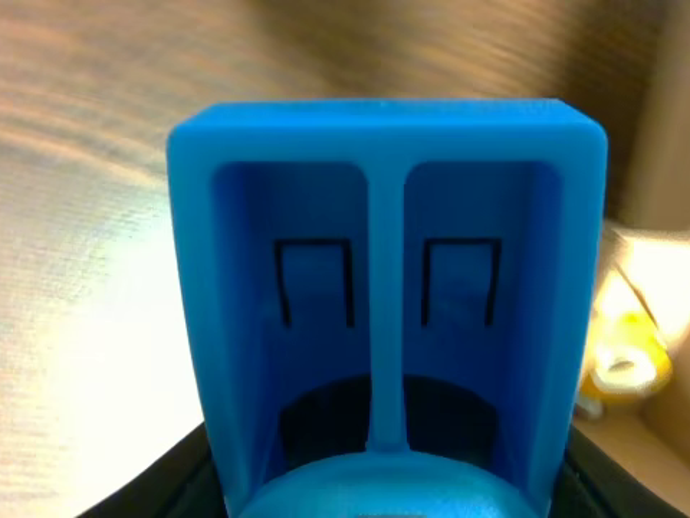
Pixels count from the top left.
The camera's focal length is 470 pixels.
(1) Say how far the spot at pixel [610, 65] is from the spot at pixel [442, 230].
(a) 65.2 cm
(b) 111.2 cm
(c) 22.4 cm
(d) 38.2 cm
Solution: c
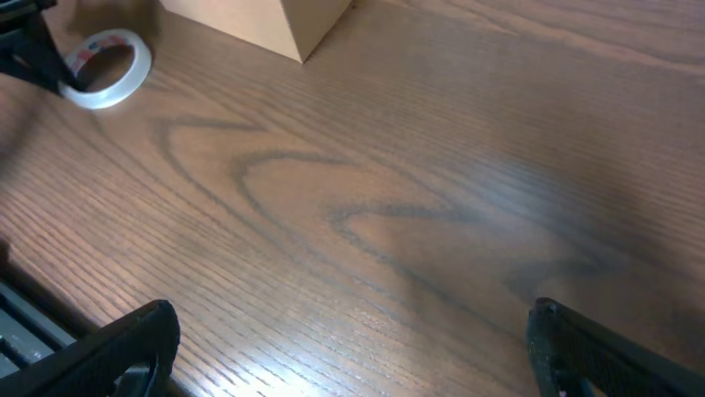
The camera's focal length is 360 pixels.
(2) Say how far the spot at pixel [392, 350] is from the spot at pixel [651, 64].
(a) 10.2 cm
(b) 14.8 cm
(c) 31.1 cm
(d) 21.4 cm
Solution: c
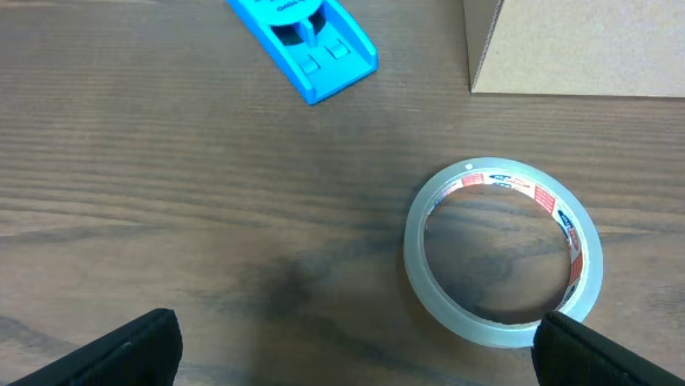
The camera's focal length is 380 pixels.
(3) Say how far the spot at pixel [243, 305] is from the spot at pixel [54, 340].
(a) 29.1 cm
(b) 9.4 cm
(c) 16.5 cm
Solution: b
